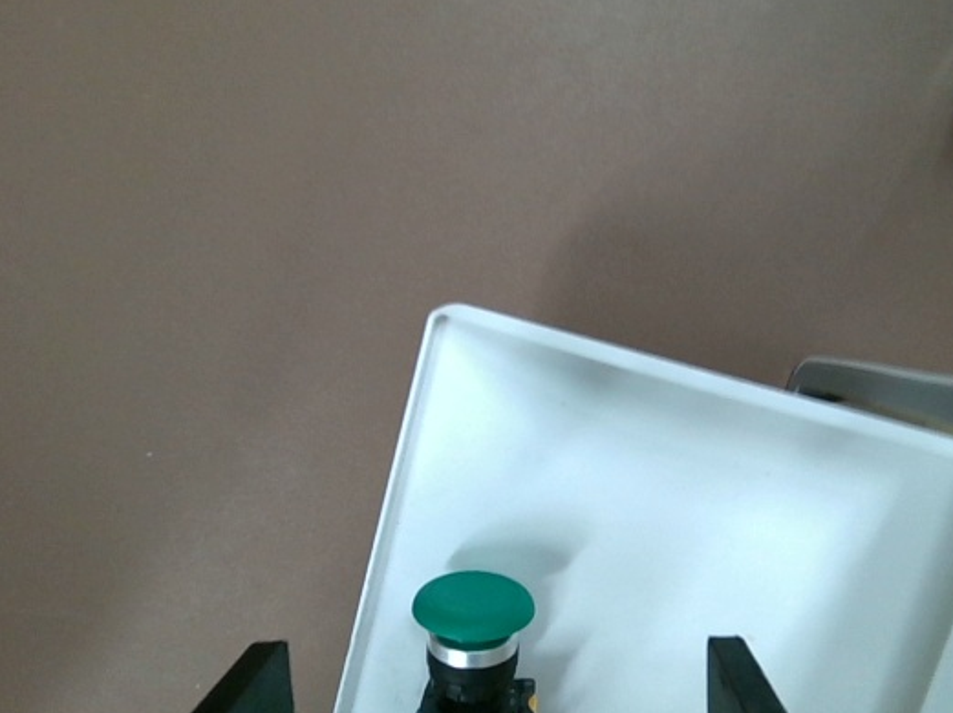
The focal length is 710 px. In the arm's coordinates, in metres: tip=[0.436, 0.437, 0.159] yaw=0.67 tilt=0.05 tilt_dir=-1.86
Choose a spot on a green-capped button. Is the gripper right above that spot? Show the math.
Green-capped button: pixel (471, 609)
Going straight down, the gripper lands at: (520, 542)
Offset right in the picture ≈ -0.013 m
Offset up in the picture ≈ -0.014 m
Picture right, in the arm's axes = (cos(yaw), sin(yaw)) = (cos(0.67), sin(0.67)) = (0.784, 0.621)
Picture up, in the arm's axes = (-sin(yaw), cos(yaw)) = (-0.621, 0.784)
Move = offset right × picture right + offset up × picture up = -0.013 × (0.784, 0.621) + (-0.014) × (-0.621, 0.784) = (-0.001, -0.019) m
New position = tip + move = (0.436, 0.437) + (-0.001, -0.019) = (0.435, 0.418) m
Length of the move = √((-0.001)² + (-0.019)²) = 0.019 m
Lined up (within 0.02 m)? 0.019 < 0.02, so yes
